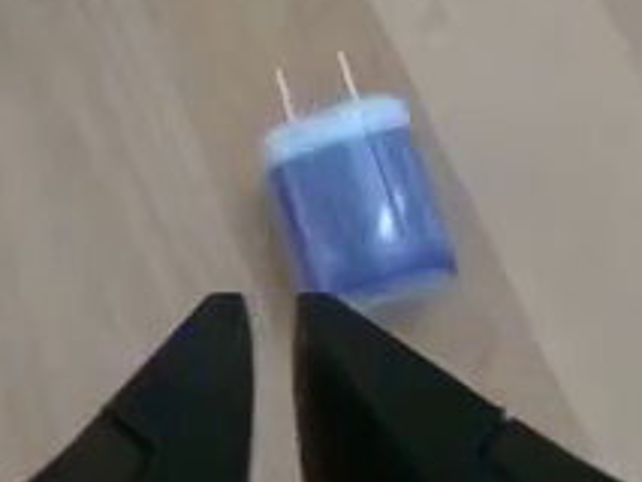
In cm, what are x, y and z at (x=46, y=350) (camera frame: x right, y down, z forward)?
(-5.6, 2.2, 19.3)

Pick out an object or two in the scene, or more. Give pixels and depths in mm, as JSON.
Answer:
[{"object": "small blue-and-white plug adapter", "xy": [354, 200], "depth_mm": 175}]

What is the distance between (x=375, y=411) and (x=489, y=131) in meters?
0.14

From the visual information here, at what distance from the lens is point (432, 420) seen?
0.08 m

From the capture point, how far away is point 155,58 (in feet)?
0.70

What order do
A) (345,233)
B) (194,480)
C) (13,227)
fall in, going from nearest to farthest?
1. (194,480)
2. (345,233)
3. (13,227)

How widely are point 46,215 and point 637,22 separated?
0.445 ft

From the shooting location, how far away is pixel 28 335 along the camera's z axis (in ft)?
0.64

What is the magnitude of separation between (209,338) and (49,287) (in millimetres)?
115

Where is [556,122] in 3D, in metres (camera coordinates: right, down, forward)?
(0.049, -0.026, 0.216)

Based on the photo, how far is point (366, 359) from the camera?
0.09 metres

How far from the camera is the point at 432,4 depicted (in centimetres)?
22.1

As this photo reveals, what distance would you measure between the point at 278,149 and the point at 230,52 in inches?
1.68

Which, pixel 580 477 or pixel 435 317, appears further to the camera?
pixel 435 317

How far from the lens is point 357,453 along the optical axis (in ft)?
0.27

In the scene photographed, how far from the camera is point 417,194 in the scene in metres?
0.18

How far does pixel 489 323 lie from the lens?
0.20m

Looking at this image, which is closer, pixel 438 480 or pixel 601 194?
pixel 438 480
